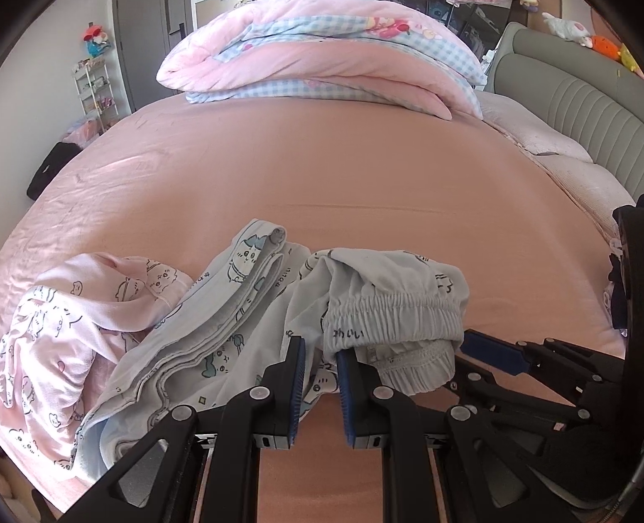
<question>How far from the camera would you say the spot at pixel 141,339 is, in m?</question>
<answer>0.141 metres</answer>
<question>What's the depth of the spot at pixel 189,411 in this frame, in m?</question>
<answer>0.061 metres</answer>
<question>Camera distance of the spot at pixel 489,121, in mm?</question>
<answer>630 millimetres</answer>
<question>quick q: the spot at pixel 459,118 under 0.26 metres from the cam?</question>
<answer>no</answer>
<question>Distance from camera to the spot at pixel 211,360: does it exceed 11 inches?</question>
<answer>no</answer>
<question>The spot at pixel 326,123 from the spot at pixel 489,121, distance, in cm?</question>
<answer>62.1 centimetres</answer>
